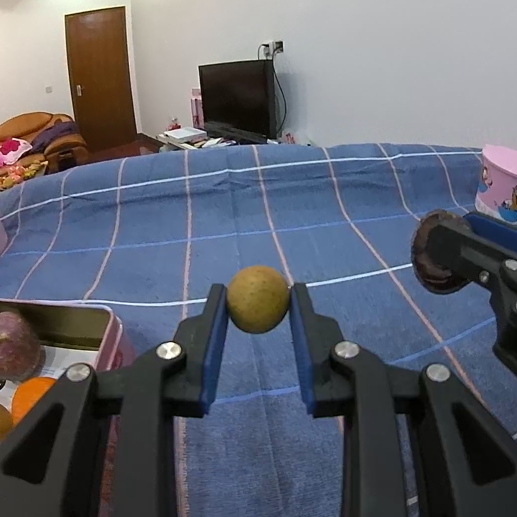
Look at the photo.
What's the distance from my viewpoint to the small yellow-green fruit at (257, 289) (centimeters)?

10.6 centimeters or so.

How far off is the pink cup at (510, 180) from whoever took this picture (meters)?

I'd estimate 0.271 meters.

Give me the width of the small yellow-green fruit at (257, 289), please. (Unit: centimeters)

The small yellow-green fruit at (257, 289): about 2.3 centimeters.

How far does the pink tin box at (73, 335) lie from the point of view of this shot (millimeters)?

175 millimeters from the camera.

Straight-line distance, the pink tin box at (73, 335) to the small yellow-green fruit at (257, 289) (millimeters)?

It comes to 160 millimeters.

